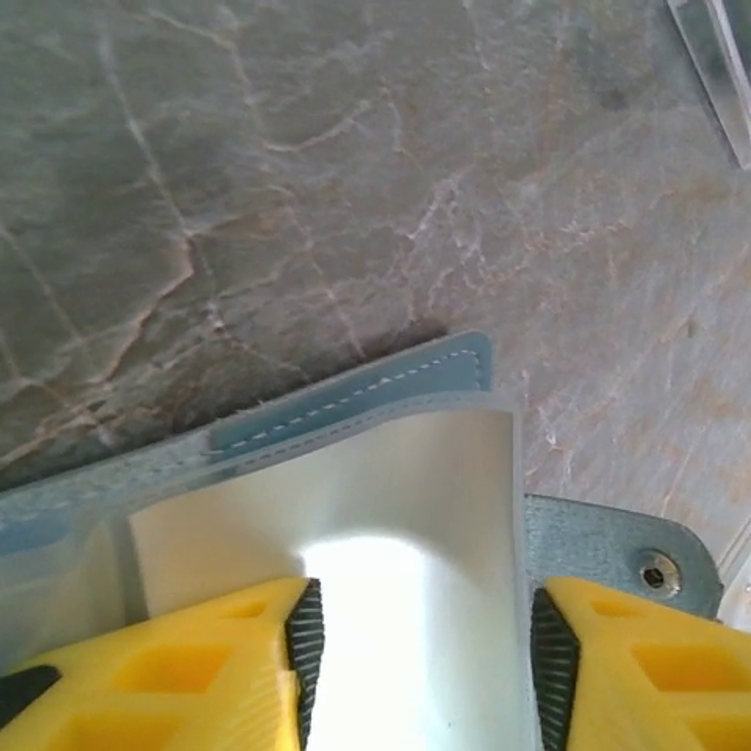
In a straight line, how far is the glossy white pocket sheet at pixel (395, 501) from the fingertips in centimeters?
1.7

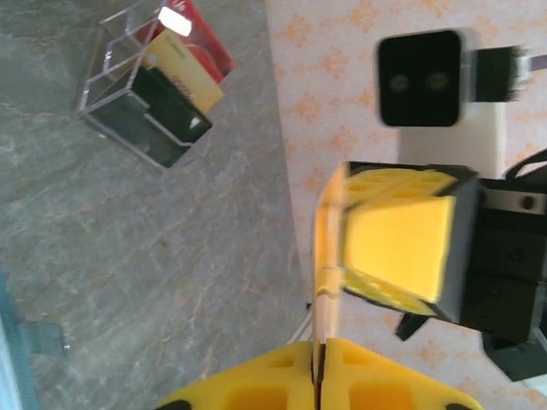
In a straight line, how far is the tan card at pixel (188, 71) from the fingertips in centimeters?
31.3

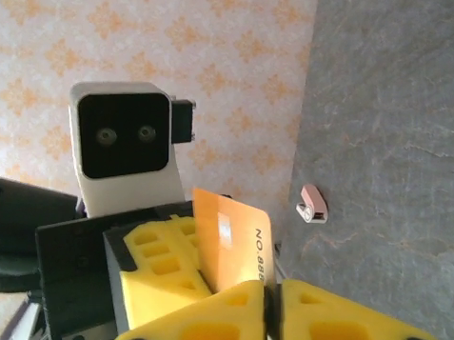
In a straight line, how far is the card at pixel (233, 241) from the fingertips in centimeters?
2.1

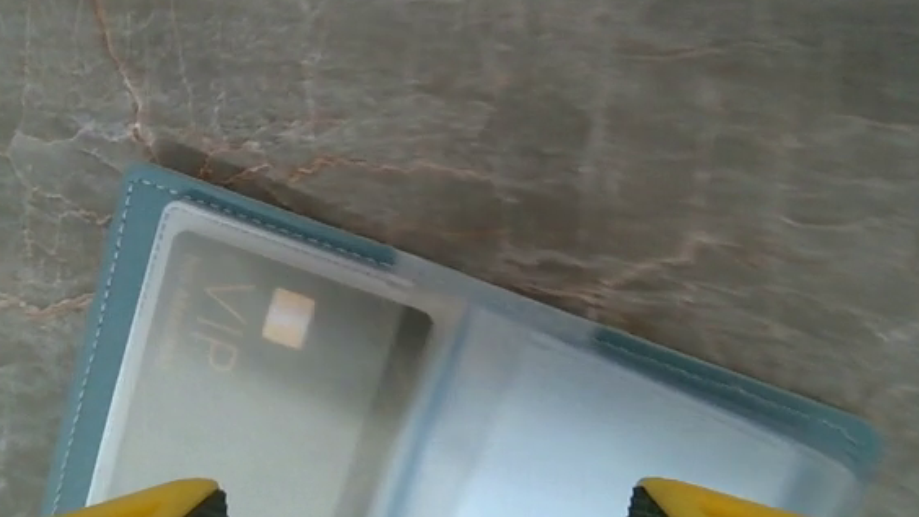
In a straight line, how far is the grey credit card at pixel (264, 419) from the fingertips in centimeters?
5.0

